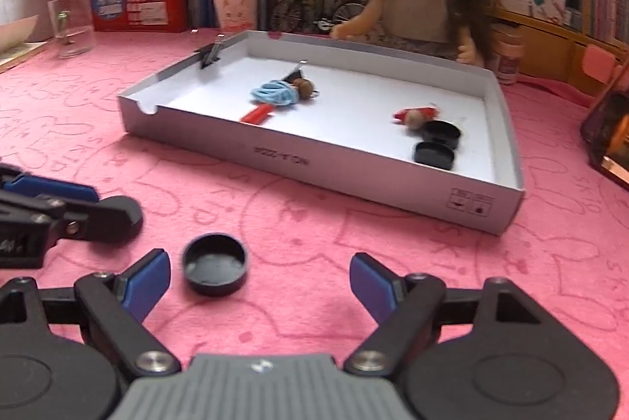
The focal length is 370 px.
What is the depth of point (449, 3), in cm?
37.2
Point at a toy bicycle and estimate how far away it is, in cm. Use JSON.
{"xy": [291, 14], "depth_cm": 54.7}
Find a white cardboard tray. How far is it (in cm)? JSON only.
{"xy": [356, 165], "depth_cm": 21.3}
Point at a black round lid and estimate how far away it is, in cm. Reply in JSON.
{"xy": [214, 259], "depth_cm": 18.1}
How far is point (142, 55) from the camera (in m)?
0.500
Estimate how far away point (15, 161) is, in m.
0.276
